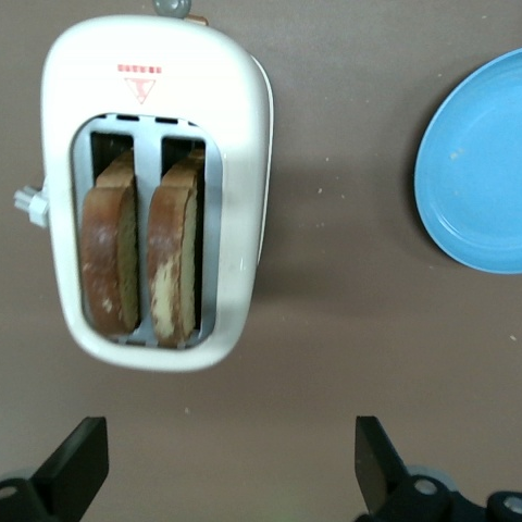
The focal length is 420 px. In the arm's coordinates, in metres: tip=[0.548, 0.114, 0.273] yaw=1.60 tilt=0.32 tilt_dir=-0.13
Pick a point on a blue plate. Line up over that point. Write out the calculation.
Blue plate: at (510, 165)
Going straight down, the gripper lands at: (252, 285)
Error right in the image ≈ 0.229 m
Error up in the image ≈ 0.051 m
Image right, in the arm's axes = (cos(yaw), sin(yaw)) = (cos(1.60), sin(1.60)) = (-0.029, 1.000)
Image up, in the arm's axes = (-sin(yaw), cos(yaw)) = (-1.000, -0.029)
Move = error right * image right + error up * image up = 0.229 * (-0.029, 1.000) + 0.051 * (-1.000, -0.029) = (-0.058, 0.228) m
New position = tip + move = (0.548, 0.114) + (-0.058, 0.228) = (0.490, 0.342) m
Distance to move = sqrt((-0.058)^2 + 0.228^2) = 0.235 m
Lined up before moving (within 0.02 m)? 0.235 >= 0.02, so no
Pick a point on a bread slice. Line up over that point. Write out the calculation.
Bread slice: at (109, 214)
Going straight down, the gripper lands at: (252, 285)
Error right in the image ≈ -0.074 m
Error up in the image ≈ 0.059 m
Image right, in the arm's axes = (cos(yaw), sin(yaw)) = (cos(1.60), sin(1.60)) = (-0.029, 1.000)
Image up, in the arm's axes = (-sin(yaw), cos(yaw)) = (-1.000, -0.029)
Move = error right * image right + error up * image up = -0.074 * (-0.029, 1.000) + 0.059 * (-1.000, -0.029) = (-0.057, -0.076) m
New position = tip + move = (0.548, 0.114) + (-0.057, -0.076) = (0.491, 0.038) m
Distance to move = sqrt((-0.057)^2 + (-0.076)^2) = 0.095 m
Lined up before moving (within 0.02 m)? 0.095 >= 0.02, so no
